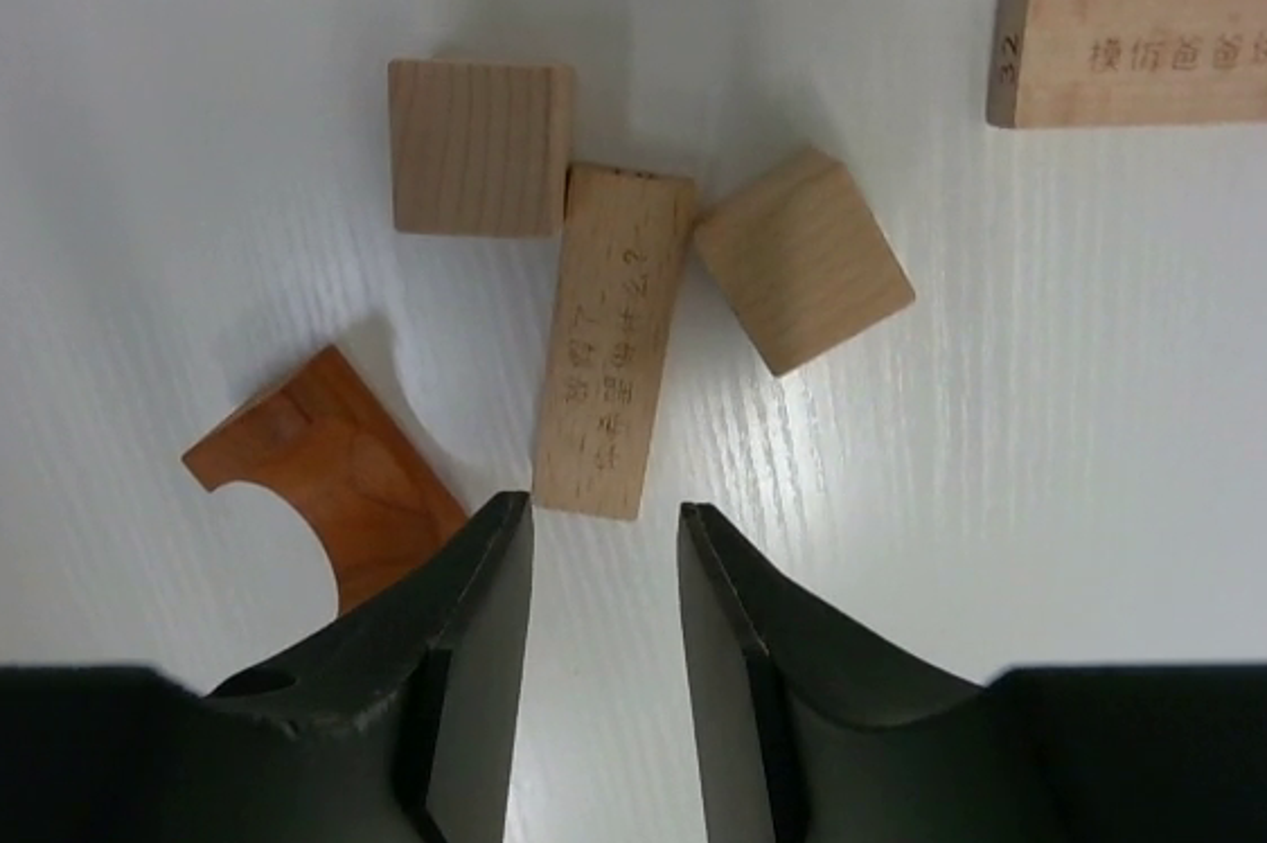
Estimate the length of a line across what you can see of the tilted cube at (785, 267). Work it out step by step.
Physical size ≈ 3.0 cm
Endpoints: (726, 301), (873, 217)
Size in pixels = √((873 − 726)² + (301 − 217)²) = 169 px
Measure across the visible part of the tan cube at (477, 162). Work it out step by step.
Physical size ≈ 3.0 cm
Endpoints: (474, 234), (482, 61)
Size in pixels = √((482 − 474)² + (234 − 61)²) = 173 px
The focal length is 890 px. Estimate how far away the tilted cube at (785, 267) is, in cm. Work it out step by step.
Distance = focal length × physical size ÷ size in pixels = 890 × 3.0 ÷ 169 = 15.8 cm
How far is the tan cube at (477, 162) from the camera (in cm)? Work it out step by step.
Distance = focal length × physical size ÷ size in pixels = 890 × 3.0 ÷ 173 = 15.4 cm
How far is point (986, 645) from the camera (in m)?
0.220
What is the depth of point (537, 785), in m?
0.244
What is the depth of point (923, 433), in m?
0.202
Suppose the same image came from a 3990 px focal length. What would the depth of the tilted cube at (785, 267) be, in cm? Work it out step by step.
Distance = focal length × physical size ÷ size in pixels = 3990 × 3.0 ÷ 169 = 70.8 cm
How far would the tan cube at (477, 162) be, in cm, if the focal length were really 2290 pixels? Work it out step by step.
Distance = focal length × physical size ÷ size in pixels = 2290 × 3.0 ÷ 173 = 39.7 cm
